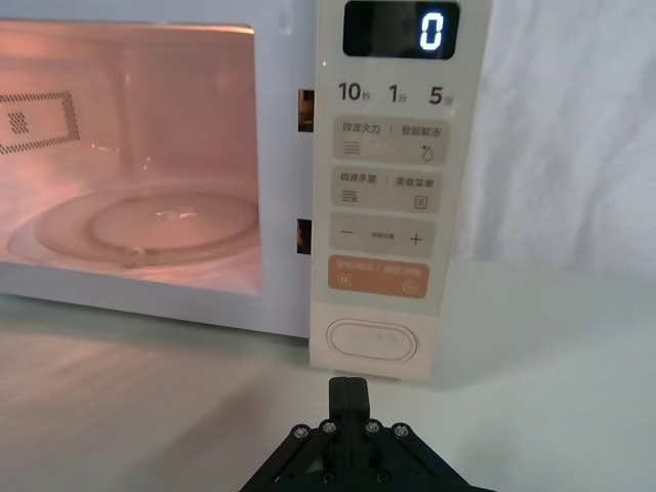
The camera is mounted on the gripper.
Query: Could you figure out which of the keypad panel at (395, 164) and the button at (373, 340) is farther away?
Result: the button
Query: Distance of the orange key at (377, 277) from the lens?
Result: 24 centimetres
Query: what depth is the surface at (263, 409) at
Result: 26 centimetres
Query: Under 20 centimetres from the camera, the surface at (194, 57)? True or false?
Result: false
